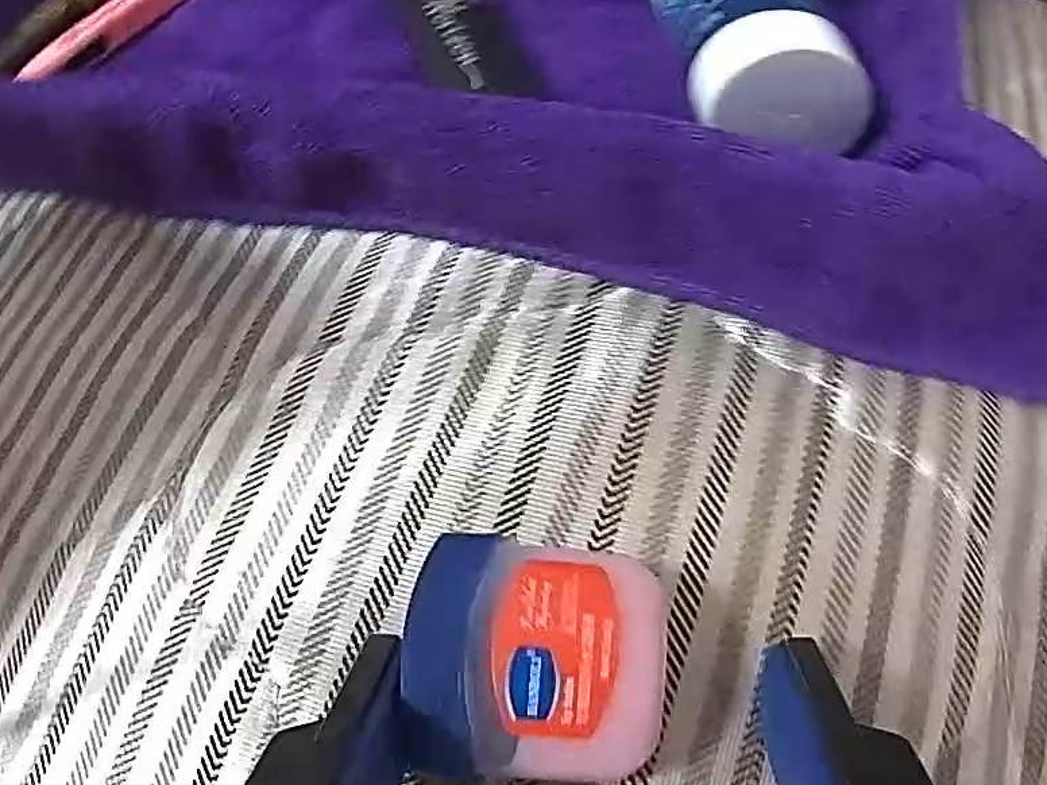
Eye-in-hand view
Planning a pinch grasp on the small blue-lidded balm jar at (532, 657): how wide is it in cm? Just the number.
3.6
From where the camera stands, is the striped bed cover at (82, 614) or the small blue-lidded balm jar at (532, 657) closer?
small blue-lidded balm jar
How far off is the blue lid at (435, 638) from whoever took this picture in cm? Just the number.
10.8
